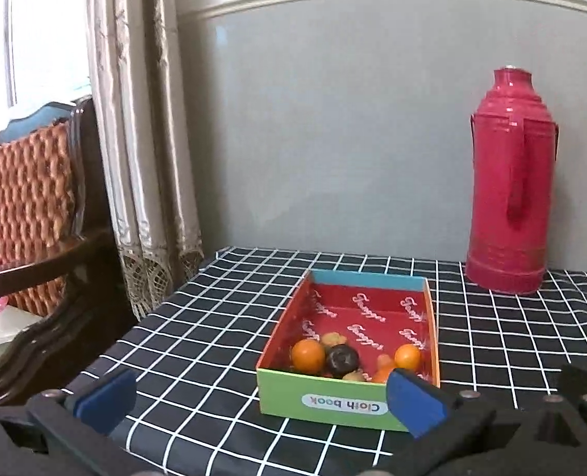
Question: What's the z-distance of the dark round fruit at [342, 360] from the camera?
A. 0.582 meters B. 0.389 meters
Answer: B

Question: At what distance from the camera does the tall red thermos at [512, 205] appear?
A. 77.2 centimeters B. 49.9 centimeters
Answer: B

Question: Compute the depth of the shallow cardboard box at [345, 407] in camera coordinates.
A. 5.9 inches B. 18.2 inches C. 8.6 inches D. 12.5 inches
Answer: D

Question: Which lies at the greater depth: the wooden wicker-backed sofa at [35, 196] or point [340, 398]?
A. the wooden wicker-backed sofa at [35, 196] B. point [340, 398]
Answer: A

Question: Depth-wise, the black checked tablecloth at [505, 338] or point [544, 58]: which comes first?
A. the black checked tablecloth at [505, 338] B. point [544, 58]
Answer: A

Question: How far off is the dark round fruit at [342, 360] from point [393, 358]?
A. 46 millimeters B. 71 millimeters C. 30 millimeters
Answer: B

